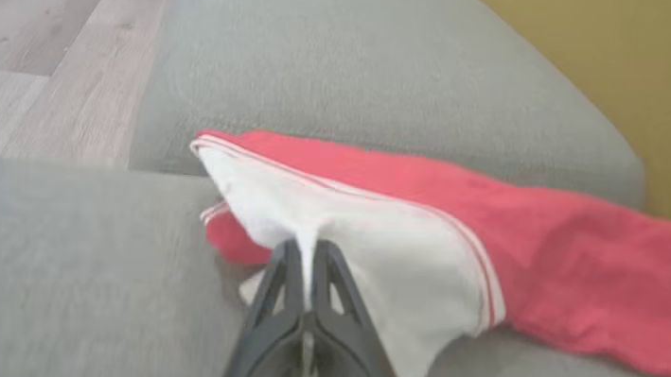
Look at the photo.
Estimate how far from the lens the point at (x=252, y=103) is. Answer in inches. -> approx. 16.2 inches
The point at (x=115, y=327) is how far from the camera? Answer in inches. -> approx. 6.9 inches
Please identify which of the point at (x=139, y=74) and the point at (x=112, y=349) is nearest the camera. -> the point at (x=112, y=349)
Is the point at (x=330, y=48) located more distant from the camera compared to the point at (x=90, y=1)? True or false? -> false
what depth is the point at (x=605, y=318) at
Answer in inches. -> approx. 9.2 inches
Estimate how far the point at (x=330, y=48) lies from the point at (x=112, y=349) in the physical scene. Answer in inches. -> approx. 15.6 inches
